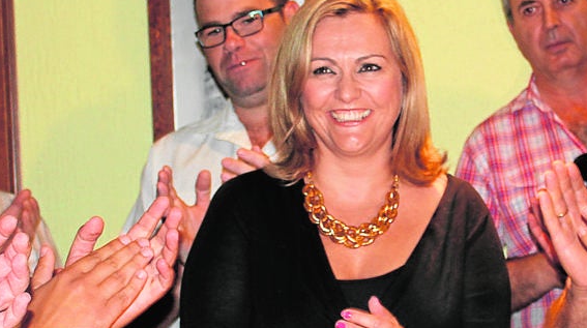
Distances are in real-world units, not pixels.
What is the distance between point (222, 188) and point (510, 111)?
4.14 ft

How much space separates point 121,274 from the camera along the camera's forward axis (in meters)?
2.01

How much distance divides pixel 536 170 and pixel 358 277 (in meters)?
1.13

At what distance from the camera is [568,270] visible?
7.38 feet

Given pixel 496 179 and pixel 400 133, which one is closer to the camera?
pixel 400 133

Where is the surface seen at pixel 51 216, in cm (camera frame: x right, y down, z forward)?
(-87, 19, 373)

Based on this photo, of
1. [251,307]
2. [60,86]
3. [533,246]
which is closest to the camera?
[251,307]

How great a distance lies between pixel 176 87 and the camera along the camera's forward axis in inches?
143

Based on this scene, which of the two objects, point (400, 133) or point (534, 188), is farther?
point (534, 188)

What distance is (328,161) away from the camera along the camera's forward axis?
2.48 meters

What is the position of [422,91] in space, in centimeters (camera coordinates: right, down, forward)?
(32, -18, 251)

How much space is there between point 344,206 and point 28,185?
1718mm

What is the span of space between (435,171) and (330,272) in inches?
16.1

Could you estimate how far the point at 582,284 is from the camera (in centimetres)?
226

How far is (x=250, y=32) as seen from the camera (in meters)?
3.24

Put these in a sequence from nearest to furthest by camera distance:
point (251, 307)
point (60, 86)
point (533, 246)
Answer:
point (251, 307)
point (533, 246)
point (60, 86)

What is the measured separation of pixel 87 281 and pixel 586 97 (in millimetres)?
1918

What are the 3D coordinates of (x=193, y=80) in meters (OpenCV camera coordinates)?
(-0.35, -0.29, 3.63)

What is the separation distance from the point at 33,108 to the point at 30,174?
238 millimetres

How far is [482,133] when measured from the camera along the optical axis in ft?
10.9

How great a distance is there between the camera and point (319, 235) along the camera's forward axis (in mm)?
2358

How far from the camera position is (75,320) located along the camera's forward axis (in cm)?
191

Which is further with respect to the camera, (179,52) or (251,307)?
(179,52)
